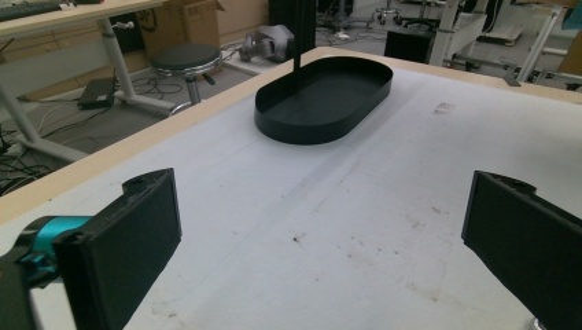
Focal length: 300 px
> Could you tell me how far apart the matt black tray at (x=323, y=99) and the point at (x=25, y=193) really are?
0.425 metres.
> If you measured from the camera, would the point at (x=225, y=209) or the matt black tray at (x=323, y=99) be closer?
The point at (x=225, y=209).
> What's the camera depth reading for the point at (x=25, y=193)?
0.354 metres.
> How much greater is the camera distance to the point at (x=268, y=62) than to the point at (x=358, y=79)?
1.909 metres.
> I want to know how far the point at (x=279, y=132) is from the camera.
0.392 metres.
